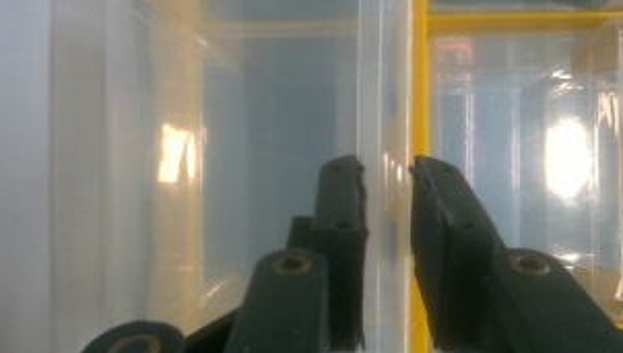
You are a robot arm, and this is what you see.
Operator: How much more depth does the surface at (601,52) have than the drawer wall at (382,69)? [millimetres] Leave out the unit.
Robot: 80
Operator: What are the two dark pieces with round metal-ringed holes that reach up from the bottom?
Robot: Robot gripper fingers
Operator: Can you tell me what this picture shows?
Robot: A dark two-fingered gripper reaches over shiny, see-through plastic compartments with yellow edges.
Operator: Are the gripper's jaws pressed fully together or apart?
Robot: They are apart, with a gap between them.
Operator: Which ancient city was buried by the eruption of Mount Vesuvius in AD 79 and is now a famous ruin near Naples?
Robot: Pompeii
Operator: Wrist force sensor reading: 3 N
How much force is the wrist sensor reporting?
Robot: The wrist sensor is reporting 3 N.
